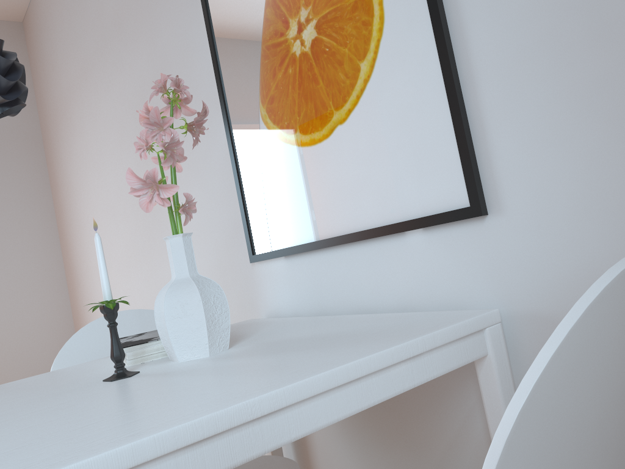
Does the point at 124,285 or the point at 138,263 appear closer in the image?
the point at 138,263

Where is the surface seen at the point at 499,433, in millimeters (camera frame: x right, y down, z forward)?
(144, 145, 382)

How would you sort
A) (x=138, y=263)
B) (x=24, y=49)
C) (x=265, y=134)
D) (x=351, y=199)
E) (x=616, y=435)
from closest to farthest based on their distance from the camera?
(x=616, y=435), (x=351, y=199), (x=265, y=134), (x=138, y=263), (x=24, y=49)

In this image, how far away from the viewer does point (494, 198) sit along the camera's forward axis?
944 millimetres

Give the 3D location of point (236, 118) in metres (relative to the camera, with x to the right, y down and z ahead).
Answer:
(-0.17, -0.32, 1.56)

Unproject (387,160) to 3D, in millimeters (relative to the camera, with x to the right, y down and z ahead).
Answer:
(188, -140, 1118)

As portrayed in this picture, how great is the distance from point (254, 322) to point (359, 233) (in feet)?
1.49

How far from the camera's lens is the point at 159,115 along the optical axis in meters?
1.05

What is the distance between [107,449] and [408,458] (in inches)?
32.7

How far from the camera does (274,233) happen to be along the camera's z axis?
1.48m

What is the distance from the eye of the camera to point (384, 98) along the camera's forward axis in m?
1.10

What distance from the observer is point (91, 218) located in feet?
9.32

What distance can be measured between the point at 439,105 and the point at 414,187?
17 cm

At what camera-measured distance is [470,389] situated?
103 centimetres

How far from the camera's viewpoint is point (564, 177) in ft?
2.76

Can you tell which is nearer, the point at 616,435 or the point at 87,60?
the point at 616,435

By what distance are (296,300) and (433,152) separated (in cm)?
61

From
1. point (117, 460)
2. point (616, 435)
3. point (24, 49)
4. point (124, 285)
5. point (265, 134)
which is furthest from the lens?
point (24, 49)

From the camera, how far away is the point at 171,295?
102 centimetres

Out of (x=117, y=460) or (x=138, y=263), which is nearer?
(x=117, y=460)

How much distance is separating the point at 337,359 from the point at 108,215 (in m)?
2.11

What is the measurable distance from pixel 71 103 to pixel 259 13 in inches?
72.4

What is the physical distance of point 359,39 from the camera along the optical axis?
1.14 metres
